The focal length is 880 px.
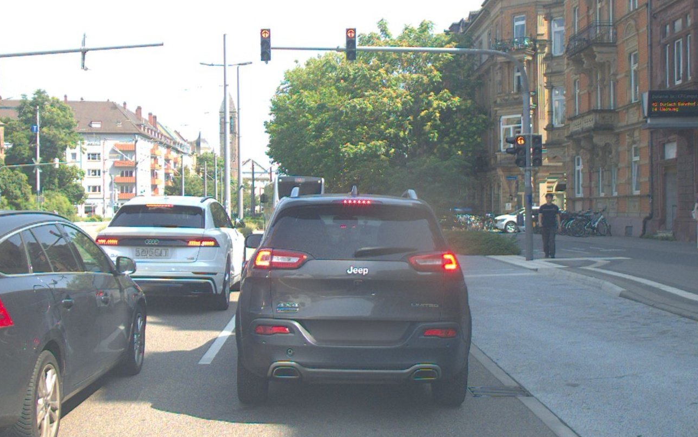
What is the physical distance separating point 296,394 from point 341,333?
1.74ft

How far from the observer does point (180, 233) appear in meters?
12.4

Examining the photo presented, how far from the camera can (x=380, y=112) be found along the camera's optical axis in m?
65.9

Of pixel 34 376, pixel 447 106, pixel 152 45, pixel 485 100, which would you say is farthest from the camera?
pixel 485 100

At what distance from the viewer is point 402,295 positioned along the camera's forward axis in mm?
6328

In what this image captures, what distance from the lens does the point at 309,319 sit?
6.36m

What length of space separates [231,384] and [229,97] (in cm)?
3804

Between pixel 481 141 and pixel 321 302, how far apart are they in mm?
66841

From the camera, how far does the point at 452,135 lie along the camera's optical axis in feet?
208

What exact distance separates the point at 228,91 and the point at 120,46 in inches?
861

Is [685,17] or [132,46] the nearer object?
[132,46]

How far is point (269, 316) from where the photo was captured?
6297 mm

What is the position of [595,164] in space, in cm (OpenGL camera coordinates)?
(1193, 249, -4279)

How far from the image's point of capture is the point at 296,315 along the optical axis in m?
6.29

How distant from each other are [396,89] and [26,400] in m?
60.9

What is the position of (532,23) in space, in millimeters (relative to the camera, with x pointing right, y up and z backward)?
(12725, 12931, -61327)

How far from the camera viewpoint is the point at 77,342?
6.11 m

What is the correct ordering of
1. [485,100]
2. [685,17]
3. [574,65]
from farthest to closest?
[485,100] → [574,65] → [685,17]

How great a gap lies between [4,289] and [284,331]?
2.09m

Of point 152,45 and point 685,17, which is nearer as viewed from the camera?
point 152,45

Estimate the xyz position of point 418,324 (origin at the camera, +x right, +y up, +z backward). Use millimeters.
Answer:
(495, -726, -6333)

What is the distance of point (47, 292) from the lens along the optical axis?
17.2 feet
